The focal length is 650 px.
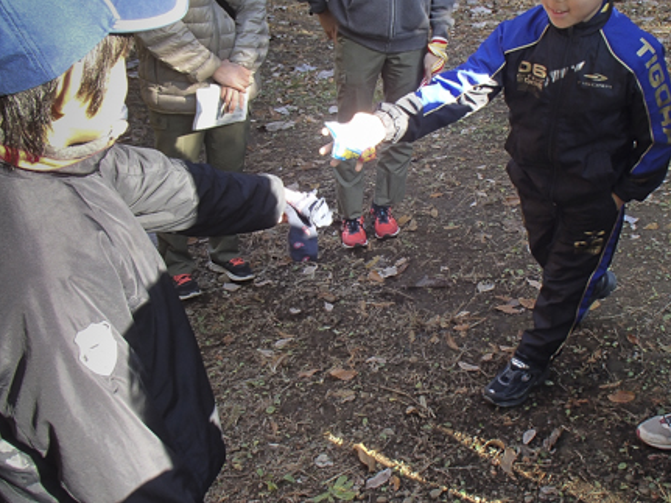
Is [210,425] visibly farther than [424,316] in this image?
No

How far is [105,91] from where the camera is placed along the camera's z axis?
1658mm

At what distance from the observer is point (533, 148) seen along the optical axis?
2969 mm

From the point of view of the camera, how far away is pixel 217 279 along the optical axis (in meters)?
4.85

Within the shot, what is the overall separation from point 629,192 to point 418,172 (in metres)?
3.10

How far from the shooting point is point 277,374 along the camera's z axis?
13.1ft

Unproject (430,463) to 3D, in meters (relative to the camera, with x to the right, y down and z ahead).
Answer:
(0.47, 1.05, 3.25)

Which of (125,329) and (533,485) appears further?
(533,485)

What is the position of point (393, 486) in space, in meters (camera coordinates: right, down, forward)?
(0.28, 1.14, 3.17)

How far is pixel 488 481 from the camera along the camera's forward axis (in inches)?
122

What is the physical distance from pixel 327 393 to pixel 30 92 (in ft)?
8.65

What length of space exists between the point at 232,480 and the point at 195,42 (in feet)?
8.09

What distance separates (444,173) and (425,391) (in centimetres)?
263

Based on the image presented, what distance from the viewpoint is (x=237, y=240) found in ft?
16.7

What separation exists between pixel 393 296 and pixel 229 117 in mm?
1597

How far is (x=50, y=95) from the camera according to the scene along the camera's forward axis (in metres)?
1.56

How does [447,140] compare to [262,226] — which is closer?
[262,226]

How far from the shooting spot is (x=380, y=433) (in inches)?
137

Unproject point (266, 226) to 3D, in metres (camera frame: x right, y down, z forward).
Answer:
(-0.26, -0.09, 2.47)

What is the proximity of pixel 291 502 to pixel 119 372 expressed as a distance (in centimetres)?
185

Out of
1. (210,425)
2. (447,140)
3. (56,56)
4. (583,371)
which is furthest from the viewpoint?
(447,140)

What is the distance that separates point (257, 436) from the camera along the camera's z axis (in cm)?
359

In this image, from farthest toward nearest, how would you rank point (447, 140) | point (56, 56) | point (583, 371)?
point (447, 140)
point (583, 371)
point (56, 56)
